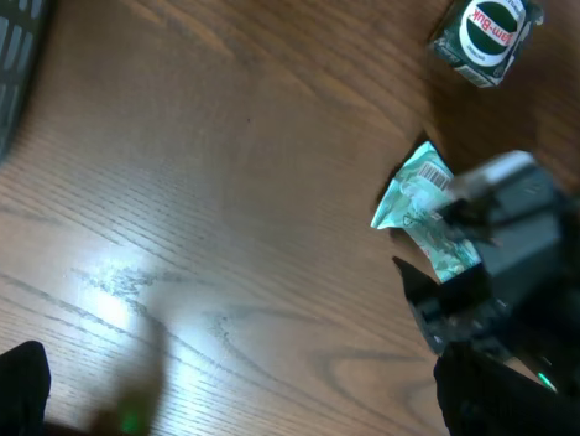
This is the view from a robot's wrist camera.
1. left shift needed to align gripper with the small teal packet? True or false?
false
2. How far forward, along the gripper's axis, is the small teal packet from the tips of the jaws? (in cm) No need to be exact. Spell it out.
twenty-six centimetres
